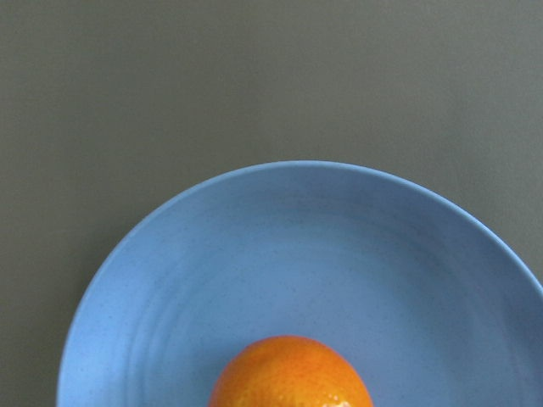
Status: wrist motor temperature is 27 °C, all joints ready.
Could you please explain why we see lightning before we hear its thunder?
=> Light travels much faster than sound, so the flash reaches us first.
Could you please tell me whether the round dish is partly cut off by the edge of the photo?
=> Yes, it is cut off.
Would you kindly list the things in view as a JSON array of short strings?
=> ["orange fruit", "blue dish", "grey surface"]
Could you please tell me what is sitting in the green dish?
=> The dish is blue, not green; it holds an orange fruit.
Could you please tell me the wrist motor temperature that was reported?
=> 27 °C
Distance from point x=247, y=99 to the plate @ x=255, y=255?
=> Somewhere around 8.1 cm.
